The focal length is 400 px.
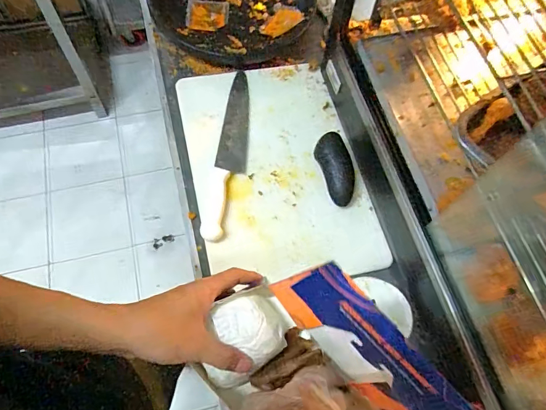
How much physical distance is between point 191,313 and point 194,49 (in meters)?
0.618

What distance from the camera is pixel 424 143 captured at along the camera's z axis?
64.6 centimetres

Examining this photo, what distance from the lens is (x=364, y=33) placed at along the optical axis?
737mm

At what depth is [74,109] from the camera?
162.2 cm

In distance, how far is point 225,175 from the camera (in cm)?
69.8

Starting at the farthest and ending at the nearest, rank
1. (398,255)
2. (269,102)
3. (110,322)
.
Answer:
(269,102) → (398,255) → (110,322)

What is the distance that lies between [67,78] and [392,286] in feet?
4.873

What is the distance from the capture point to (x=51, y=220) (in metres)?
1.580

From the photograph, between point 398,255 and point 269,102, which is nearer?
point 398,255

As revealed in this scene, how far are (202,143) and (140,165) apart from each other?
1007 mm

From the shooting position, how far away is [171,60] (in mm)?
823

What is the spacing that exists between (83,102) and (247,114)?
1139 mm

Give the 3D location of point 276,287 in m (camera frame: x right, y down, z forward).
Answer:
(0.003, 0.079, 0.383)

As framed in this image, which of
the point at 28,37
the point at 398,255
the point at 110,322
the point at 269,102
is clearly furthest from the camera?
the point at 28,37

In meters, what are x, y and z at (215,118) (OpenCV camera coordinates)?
(-0.110, -0.166, 0.759)

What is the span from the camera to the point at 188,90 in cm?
78.7

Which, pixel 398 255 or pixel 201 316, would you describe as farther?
pixel 398 255

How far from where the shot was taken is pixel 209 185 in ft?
2.235

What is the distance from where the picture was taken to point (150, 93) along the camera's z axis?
1795 millimetres

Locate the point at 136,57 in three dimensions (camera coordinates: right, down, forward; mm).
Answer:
(-629, -678, 1816)

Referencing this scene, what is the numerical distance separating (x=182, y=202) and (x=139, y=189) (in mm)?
188

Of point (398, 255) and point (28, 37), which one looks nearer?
point (398, 255)

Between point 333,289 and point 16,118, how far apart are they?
5.730 feet
